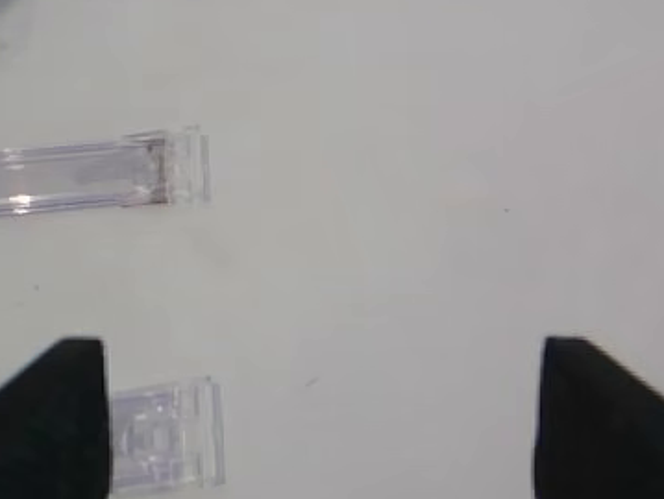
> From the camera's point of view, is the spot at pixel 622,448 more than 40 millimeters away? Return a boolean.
true
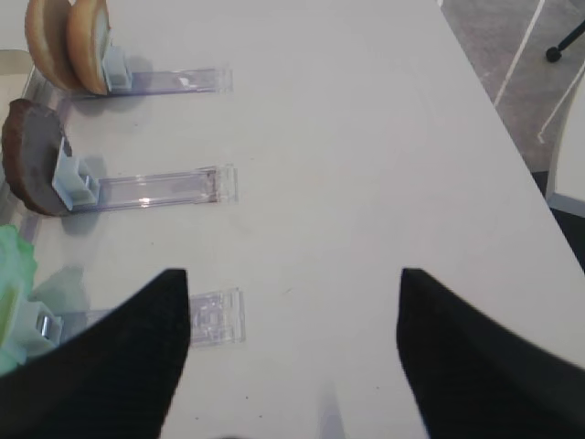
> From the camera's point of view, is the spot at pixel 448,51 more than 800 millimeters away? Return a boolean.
false
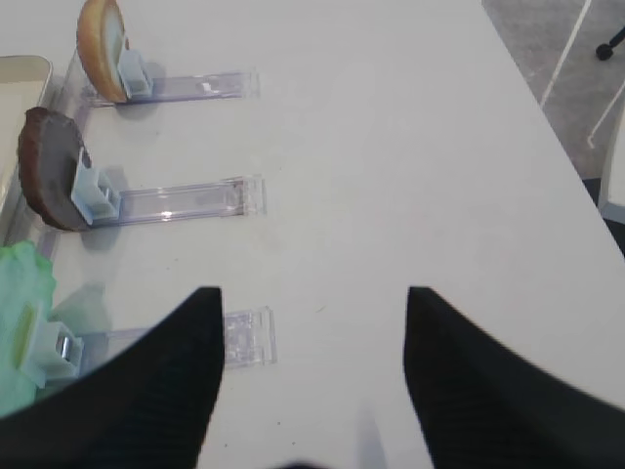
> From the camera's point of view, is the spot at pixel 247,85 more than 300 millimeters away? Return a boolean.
true
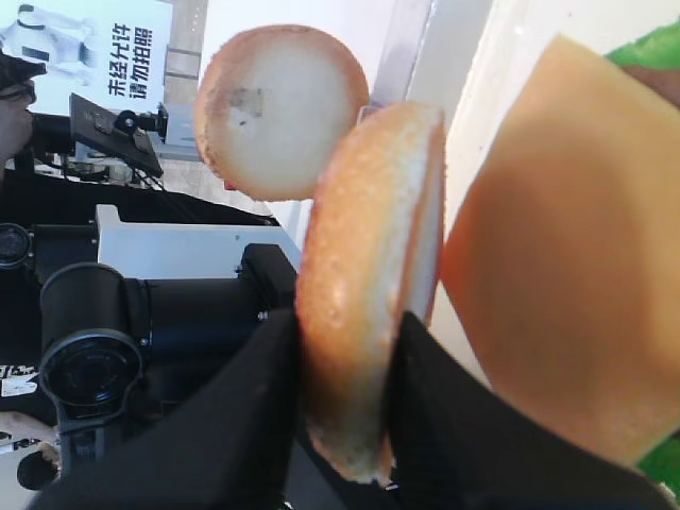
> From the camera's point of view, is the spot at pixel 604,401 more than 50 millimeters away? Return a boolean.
true
